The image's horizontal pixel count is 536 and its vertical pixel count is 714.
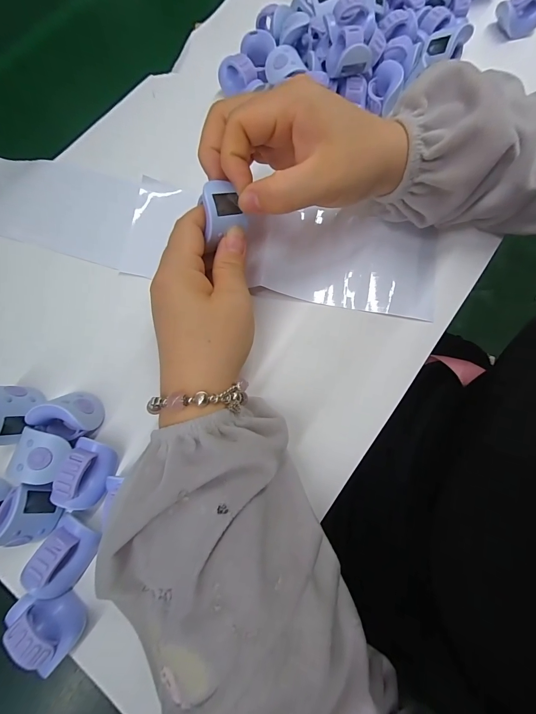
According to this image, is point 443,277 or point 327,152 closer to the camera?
point 327,152

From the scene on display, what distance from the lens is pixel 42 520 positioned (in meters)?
0.20

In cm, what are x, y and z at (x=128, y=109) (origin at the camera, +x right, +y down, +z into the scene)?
(-13.8, -24.5, 31.2)

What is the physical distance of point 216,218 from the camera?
7.67 inches

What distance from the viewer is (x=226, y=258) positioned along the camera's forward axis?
0.20m

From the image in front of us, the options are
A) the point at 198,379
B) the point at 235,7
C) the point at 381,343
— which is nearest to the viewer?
the point at 198,379

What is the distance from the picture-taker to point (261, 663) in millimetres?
129

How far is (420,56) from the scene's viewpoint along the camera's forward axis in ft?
0.91

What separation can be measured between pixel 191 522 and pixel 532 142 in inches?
11.74

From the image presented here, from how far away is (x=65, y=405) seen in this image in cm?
20.5

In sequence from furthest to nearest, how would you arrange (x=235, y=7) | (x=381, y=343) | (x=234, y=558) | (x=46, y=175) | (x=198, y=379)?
(x=235, y=7) > (x=46, y=175) > (x=381, y=343) > (x=198, y=379) > (x=234, y=558)

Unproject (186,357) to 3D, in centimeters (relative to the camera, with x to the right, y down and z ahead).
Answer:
(-4.5, 0.0, 17.3)

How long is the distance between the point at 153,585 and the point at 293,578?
0.226ft

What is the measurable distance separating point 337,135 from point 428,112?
0.226ft

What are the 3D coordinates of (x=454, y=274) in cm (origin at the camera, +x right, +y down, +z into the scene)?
(15.0, -6.6, 25.4)

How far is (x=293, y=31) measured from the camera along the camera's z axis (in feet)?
0.91

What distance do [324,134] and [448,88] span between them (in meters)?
0.09

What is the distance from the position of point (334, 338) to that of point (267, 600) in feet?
0.56

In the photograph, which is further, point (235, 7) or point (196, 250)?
point (235, 7)

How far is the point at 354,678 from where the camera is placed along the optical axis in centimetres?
14.0

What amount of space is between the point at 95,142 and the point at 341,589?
41.1 cm

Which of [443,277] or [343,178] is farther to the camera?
[443,277]

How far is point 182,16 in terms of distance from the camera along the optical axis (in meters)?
0.79
